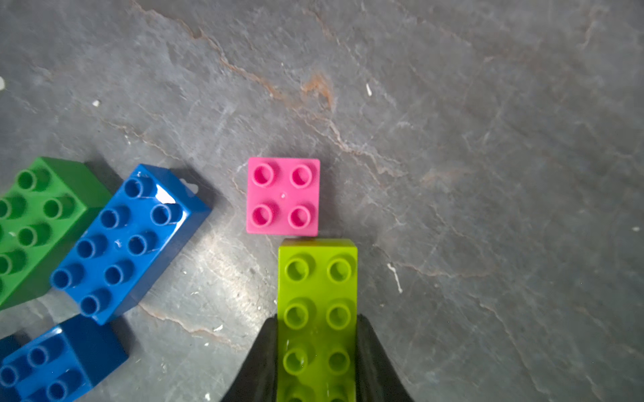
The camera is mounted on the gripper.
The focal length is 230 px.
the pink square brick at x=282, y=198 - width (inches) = 1.2
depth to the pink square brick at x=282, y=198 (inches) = 3.9
